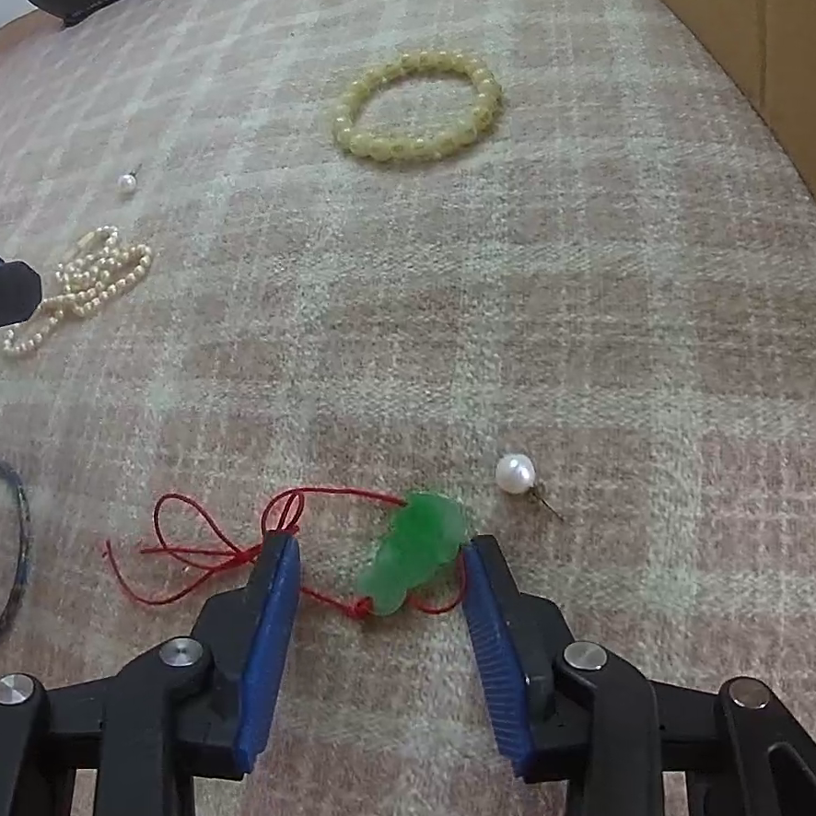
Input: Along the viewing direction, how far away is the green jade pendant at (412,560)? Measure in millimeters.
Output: Depth: 122 millimeters.
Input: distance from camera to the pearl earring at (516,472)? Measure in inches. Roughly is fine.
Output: It's 5 inches away.
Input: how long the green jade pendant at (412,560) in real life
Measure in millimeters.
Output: It's 31 millimeters long.
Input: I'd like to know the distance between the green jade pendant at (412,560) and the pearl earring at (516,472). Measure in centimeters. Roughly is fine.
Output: Approximately 3 centimeters.
